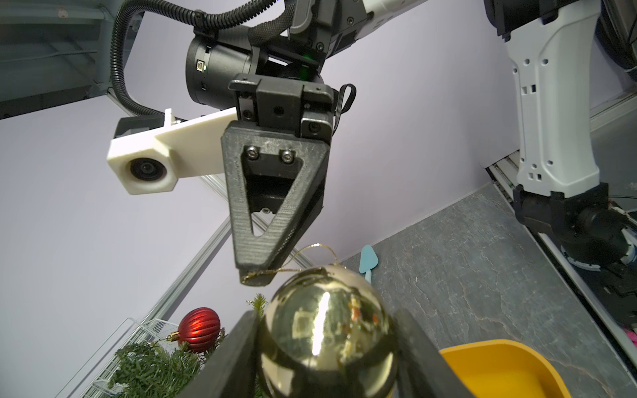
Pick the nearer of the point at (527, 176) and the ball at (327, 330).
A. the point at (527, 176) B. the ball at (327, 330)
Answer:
B
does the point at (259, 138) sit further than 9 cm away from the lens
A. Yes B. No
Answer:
A
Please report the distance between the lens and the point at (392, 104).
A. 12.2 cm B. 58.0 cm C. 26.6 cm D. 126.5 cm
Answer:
B
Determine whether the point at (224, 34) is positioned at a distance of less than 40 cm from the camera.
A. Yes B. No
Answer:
A
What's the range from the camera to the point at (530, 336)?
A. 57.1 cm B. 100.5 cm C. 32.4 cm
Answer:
C
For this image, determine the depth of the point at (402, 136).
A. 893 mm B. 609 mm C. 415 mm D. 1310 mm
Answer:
B
